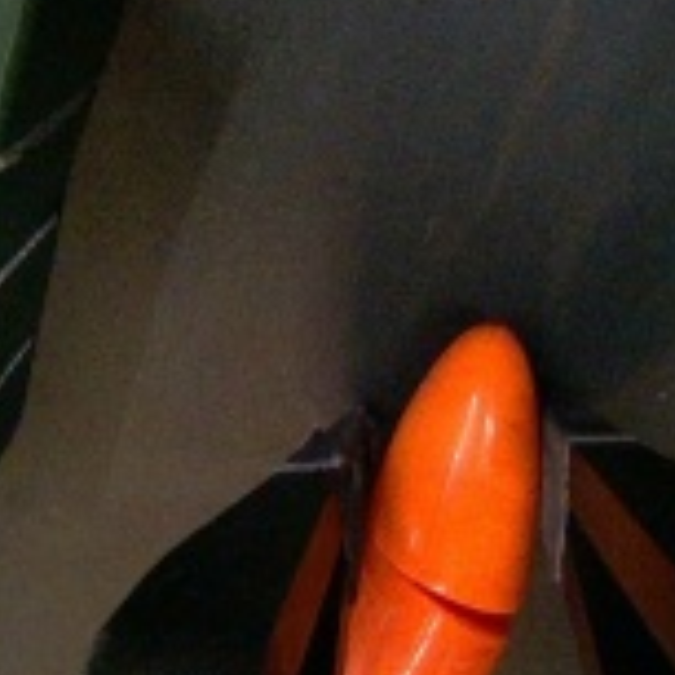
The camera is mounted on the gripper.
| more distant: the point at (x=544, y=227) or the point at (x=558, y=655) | point at (x=558, y=655) |
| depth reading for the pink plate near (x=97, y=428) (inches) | Not found. |
